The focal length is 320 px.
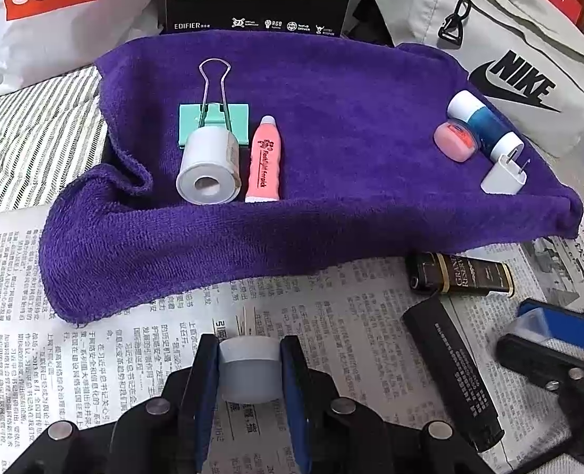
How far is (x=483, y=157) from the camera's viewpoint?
0.249 metres

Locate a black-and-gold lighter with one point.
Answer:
(460, 274)

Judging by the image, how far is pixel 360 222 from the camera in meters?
0.135

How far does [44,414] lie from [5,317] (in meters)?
0.051

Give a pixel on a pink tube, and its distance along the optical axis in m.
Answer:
(265,161), 0.166 m

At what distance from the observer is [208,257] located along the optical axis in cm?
12.3

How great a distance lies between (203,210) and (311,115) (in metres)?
0.142

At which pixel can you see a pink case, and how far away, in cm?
(456, 140), 22.1 cm

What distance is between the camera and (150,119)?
0.180 m

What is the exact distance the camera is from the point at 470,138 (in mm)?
224

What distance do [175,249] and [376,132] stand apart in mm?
177

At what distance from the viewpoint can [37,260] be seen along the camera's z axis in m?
0.122

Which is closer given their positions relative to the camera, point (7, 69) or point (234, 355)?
point (234, 355)

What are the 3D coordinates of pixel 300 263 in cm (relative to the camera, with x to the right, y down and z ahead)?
(0.4, 1.2, 14.4)

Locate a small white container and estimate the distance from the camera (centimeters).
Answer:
[249, 369], 10.3 centimeters

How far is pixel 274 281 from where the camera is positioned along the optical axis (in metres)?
0.145

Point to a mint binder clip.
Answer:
(214,121)

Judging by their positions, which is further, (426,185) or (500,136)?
(500,136)

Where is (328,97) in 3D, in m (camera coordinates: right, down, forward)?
(0.032, -0.114, 0.246)

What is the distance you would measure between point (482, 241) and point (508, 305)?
0.043 metres

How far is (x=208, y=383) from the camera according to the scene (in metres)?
0.086

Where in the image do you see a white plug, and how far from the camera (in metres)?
(503, 173), 0.199 metres

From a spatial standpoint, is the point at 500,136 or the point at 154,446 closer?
the point at 154,446
